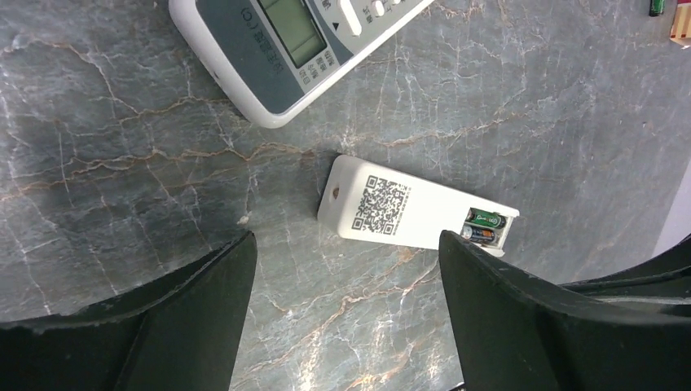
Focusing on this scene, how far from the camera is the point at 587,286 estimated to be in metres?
0.210

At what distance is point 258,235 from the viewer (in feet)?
0.506

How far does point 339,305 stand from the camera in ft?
0.640

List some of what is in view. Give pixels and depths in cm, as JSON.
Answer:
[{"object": "white remote control", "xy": [407, 208], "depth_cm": 17.4}]

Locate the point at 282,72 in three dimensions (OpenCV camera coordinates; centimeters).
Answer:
(-2.4, -4.4, 12.3)

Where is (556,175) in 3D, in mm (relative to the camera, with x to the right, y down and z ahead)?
(178, -18, 303)

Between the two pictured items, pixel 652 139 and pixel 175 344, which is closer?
pixel 175 344

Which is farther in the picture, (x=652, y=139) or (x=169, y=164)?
(x=652, y=139)

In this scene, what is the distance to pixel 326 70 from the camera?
132 millimetres

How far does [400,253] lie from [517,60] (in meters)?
0.145

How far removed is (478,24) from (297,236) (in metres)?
0.153

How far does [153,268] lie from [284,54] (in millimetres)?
93

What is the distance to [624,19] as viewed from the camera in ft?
0.968

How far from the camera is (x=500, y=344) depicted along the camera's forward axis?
0.089 m

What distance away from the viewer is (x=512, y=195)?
0.268m

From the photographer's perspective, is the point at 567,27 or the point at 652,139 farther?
the point at 652,139

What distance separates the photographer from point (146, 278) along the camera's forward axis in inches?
5.20
